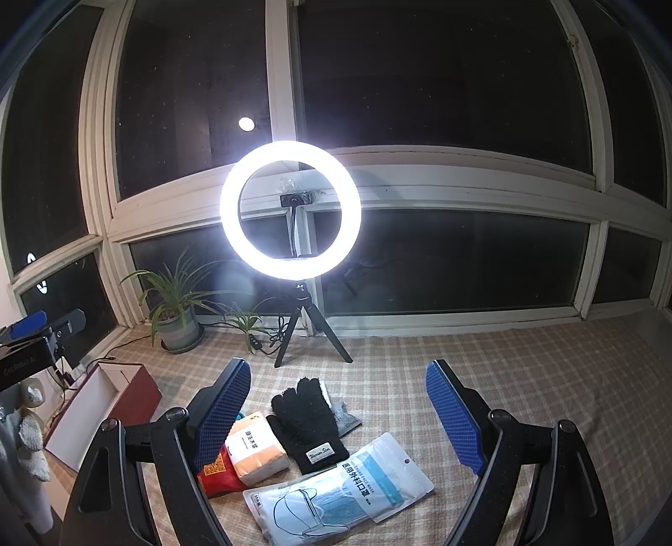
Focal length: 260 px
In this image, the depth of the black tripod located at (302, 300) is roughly 53 cm.
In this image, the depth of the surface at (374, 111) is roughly 48 cm.
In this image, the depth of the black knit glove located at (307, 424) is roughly 39 cm.
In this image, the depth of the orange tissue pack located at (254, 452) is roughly 32 cm.
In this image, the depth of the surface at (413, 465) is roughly 31 cm.
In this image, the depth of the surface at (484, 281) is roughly 62 cm.
